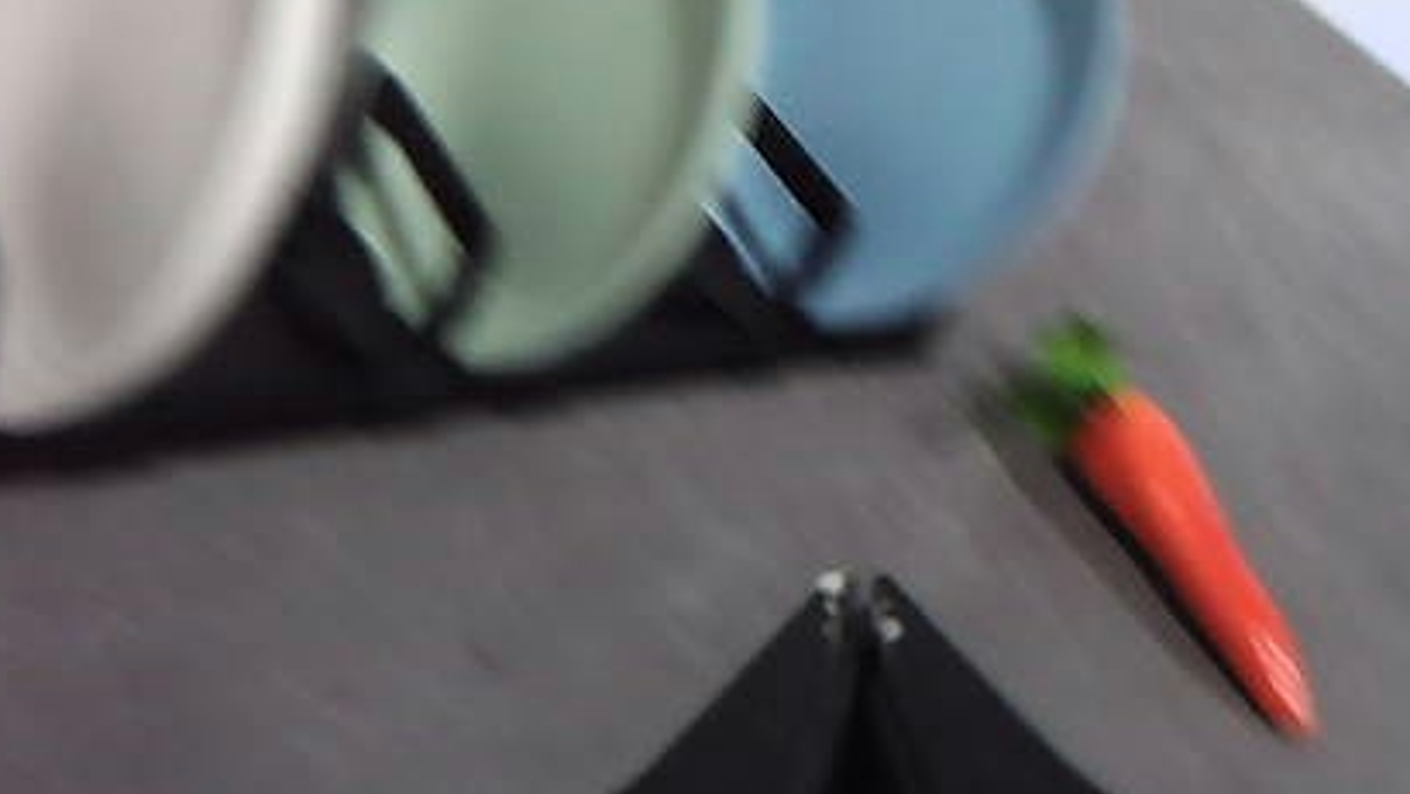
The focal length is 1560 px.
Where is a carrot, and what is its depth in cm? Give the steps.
Position in the image: (1119, 441)
Edge pixels: (1039, 344), (1306, 677)
Span in pixels = sqrt((1306 - 1039)**2 + (677 - 344)**2) = 427 px
True span ~ 16.2 cm
Distance from the camera = focal length * true span / span in pixels = 1560 * 16.2 / 427 = 59.2 cm
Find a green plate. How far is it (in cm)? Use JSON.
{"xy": [569, 5], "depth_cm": 54.2}
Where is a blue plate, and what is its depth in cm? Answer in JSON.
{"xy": [944, 70], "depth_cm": 62.3}
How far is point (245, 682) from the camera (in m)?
0.421
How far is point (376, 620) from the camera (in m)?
0.451
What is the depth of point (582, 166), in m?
0.523
